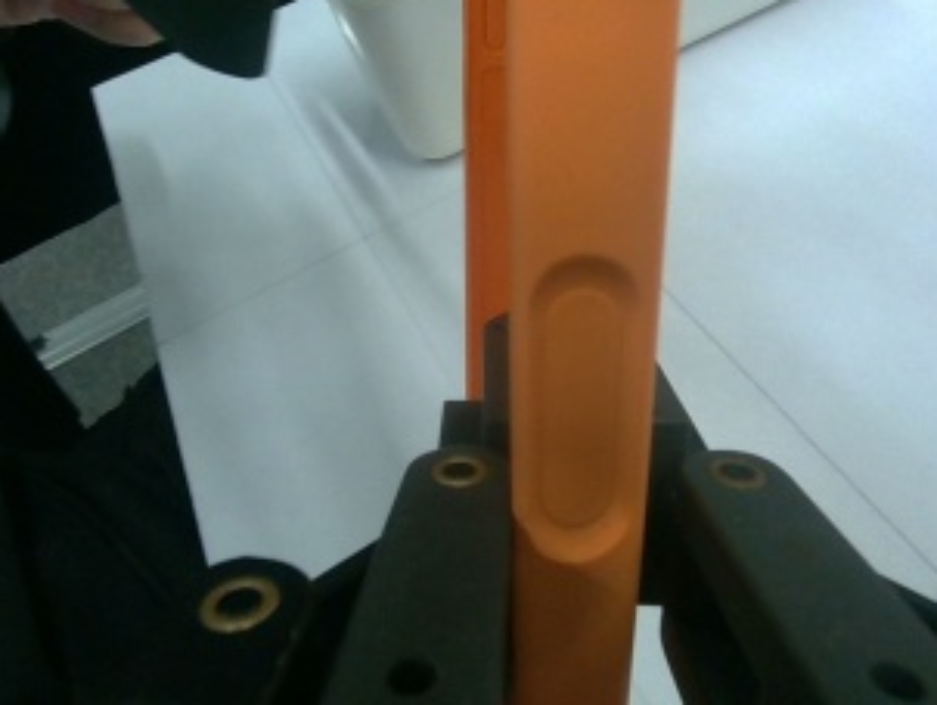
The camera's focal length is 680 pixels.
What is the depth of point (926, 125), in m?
0.29
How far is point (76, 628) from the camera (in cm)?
25.4
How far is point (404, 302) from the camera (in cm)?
29.3
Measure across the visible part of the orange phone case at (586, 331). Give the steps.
True size ≈ 1.3 cm
Edges: (513, 330), (656, 333)
Size in the image = sqrt((656 - 513)^2 + (333 - 330)^2) = 143 px
